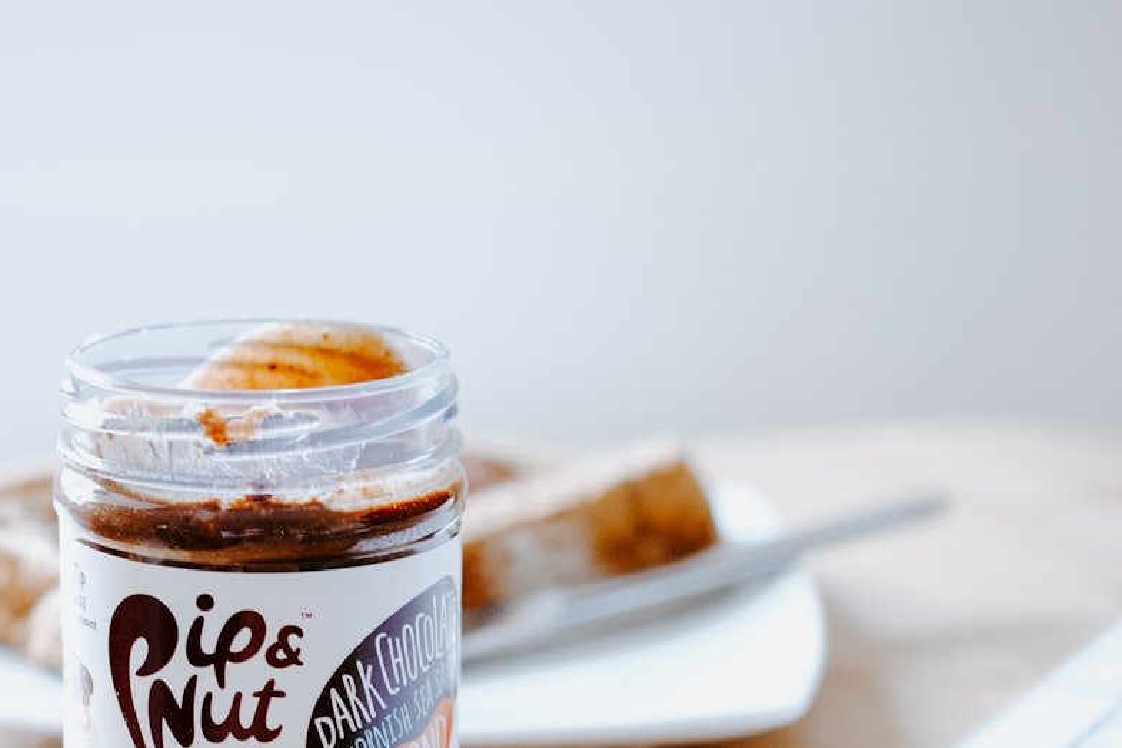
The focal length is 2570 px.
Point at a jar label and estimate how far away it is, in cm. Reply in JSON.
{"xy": [262, 725], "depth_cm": 41.2}
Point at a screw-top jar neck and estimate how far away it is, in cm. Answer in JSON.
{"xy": [249, 424], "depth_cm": 41.2}
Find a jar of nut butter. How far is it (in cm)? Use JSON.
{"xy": [262, 641], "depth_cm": 40.9}
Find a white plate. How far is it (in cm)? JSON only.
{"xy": [498, 700], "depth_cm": 54.8}
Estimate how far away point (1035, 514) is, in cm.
75.4
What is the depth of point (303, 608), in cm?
40.9
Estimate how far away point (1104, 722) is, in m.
0.54
